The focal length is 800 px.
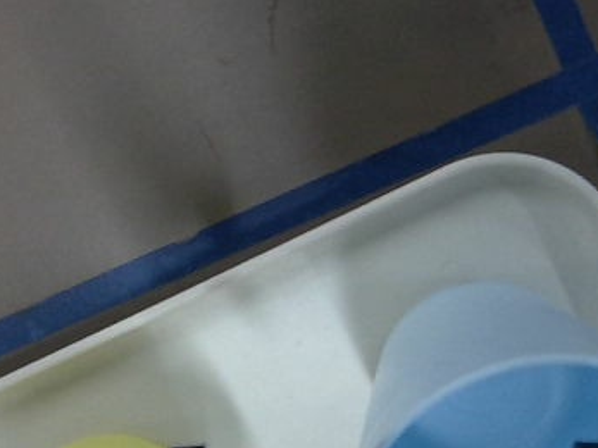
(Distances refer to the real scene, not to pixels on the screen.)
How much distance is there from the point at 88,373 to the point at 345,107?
104 mm

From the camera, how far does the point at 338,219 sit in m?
0.213

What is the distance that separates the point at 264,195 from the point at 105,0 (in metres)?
0.067

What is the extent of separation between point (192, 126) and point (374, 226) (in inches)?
2.22

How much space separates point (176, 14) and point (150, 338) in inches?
3.52

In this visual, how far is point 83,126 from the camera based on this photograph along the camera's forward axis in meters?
0.218

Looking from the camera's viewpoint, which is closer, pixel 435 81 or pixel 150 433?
pixel 435 81

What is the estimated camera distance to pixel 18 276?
0.746ft

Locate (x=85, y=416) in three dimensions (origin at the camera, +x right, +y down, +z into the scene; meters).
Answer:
(-0.061, 0.055, 0.232)

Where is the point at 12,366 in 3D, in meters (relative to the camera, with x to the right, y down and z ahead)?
(-0.082, 0.041, 0.233)

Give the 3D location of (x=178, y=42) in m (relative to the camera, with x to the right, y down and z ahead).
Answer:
(-0.032, -0.048, 0.212)

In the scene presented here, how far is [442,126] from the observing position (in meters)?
0.214

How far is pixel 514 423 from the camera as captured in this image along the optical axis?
0.741 feet

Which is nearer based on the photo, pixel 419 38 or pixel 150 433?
pixel 419 38

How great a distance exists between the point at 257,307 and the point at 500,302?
6.6cm

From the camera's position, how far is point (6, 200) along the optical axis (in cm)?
22.3

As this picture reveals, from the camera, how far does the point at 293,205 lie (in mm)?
220

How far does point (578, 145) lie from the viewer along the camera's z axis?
0.214 m

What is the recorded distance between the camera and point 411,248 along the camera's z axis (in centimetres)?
21.7

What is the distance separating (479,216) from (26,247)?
0.411 feet
